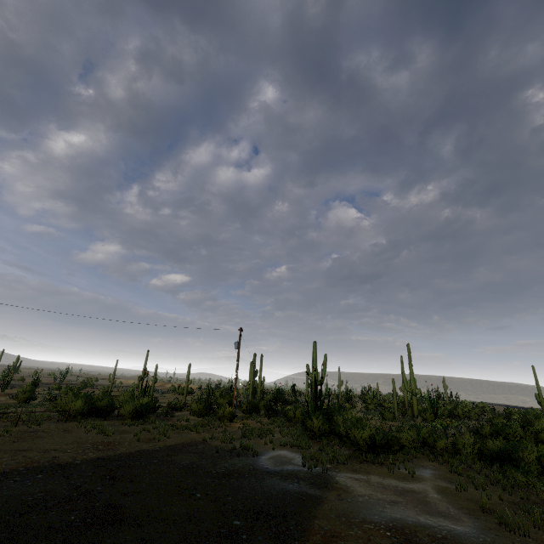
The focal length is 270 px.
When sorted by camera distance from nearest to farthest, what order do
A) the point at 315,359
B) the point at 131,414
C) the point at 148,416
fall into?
the point at 131,414
the point at 148,416
the point at 315,359

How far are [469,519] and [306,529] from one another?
5.53 meters

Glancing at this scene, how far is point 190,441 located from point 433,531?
12.9 m

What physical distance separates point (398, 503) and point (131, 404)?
18.2 meters

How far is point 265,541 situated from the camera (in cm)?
641

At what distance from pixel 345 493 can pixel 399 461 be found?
6492 millimetres

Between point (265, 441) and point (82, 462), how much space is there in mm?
9671

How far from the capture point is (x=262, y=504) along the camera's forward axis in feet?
27.4

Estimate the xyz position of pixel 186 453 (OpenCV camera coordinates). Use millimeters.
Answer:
(-4223, 8971, 13445)

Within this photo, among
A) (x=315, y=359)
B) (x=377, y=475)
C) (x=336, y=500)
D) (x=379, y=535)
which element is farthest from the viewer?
(x=315, y=359)

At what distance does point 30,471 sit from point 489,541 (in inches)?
555

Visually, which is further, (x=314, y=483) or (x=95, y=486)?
(x=314, y=483)

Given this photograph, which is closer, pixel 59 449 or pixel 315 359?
pixel 59 449

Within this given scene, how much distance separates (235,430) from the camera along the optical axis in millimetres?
20438

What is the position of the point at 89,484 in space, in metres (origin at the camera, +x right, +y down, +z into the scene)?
(-5.75, 6.69, 8.58)

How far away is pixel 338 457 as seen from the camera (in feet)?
45.1

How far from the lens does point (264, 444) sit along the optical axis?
16594mm

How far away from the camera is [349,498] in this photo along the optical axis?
9.42 m

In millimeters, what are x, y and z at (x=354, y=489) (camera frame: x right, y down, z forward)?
(3166, 8296, 10391)

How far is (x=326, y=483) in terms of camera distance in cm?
1077

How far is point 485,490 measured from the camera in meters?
10.3

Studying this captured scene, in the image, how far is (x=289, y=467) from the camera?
12.5 metres

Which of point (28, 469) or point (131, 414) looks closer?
point (28, 469)
